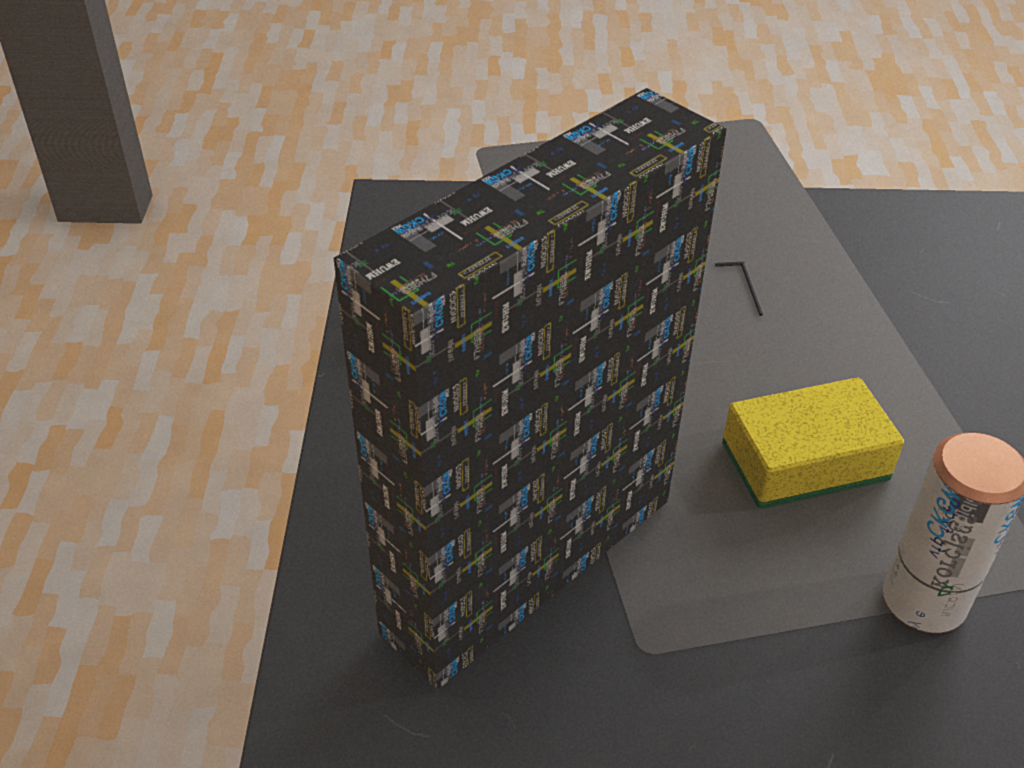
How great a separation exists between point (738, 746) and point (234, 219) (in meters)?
1.731

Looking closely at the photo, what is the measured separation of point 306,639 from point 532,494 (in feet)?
0.601

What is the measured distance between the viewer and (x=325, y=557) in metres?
0.785

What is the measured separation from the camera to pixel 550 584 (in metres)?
0.752

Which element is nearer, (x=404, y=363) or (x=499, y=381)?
(x=404, y=363)

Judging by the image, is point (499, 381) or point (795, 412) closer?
point (499, 381)

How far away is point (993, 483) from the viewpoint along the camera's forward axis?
65.9 centimetres

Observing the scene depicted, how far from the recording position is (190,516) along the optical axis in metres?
1.711

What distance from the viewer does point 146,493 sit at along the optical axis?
5.712ft

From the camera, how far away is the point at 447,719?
70.2 centimetres

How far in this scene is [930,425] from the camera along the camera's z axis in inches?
34.45

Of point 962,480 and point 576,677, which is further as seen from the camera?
point 576,677

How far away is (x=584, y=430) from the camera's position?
26.54 inches

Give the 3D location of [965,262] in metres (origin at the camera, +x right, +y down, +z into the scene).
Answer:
(0.385, -0.103, 1.013)

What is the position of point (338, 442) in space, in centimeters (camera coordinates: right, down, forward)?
(-12.5, 4.2, 85.8)

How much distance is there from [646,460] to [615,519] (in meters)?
0.045

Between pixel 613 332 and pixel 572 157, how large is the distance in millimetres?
100
